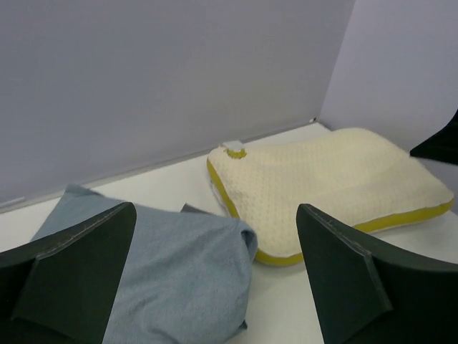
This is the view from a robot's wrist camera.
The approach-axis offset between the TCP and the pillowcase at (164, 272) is 91 mm.
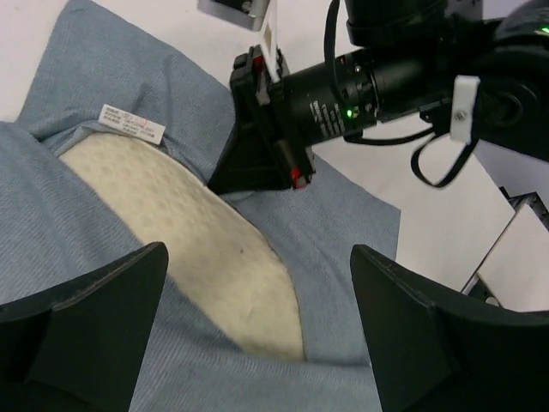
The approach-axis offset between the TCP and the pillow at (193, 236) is 85 mm.
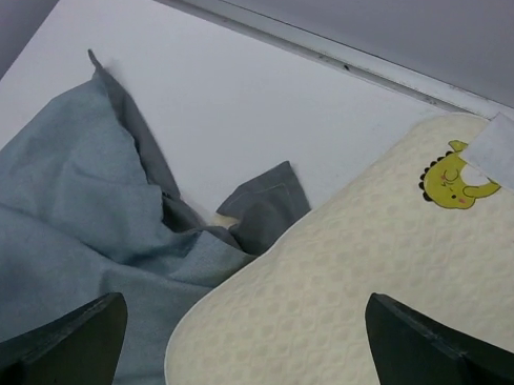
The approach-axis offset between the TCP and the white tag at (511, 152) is 170 mm.
